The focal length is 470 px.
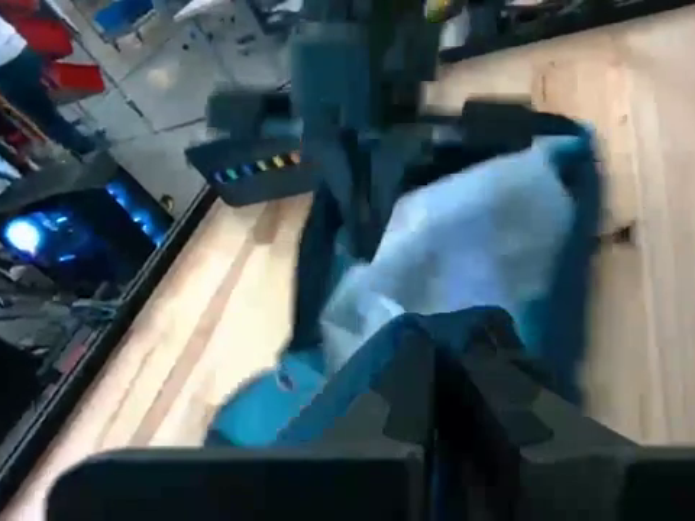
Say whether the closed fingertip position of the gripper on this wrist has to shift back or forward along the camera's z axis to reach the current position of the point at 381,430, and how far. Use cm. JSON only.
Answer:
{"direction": "back", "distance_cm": 4.7}

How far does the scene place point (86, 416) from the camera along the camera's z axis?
49.2 cm

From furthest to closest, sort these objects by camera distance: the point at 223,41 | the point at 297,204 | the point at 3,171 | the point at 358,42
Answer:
the point at 223,41, the point at 3,171, the point at 297,204, the point at 358,42

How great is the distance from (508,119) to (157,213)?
198.7cm

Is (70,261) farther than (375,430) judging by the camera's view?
Yes

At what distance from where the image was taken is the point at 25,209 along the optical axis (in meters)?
1.944

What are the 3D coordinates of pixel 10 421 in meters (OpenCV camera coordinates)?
(-1.387, 0.671, 2.078)

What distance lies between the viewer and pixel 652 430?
0.252 metres

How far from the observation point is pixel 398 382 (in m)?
0.076

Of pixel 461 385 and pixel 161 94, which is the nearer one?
pixel 461 385

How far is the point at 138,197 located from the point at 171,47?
298.3 cm

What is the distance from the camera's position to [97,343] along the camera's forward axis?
543 millimetres

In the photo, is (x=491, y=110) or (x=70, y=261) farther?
(x=70, y=261)

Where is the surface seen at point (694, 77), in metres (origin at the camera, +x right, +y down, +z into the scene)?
(0.342, -0.182, 0.427)

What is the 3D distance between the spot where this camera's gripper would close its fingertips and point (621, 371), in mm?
238

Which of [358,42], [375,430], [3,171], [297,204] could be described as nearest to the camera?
[375,430]

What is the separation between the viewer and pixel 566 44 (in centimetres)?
56.6

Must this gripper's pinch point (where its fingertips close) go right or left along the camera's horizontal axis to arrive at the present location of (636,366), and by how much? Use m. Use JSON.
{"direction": "right", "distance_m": 0.163}

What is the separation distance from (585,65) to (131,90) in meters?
4.359

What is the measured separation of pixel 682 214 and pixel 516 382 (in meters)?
0.354

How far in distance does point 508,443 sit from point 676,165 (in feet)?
1.361

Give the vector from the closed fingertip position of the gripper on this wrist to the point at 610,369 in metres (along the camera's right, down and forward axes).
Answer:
(0.149, 0.051, 0.178)

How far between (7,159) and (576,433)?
11.034 ft

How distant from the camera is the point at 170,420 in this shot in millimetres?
436

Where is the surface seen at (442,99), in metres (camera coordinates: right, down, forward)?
(0.125, -0.210, 0.602)

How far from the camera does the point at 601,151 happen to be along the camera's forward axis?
0.417m

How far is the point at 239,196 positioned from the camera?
2.041 feet
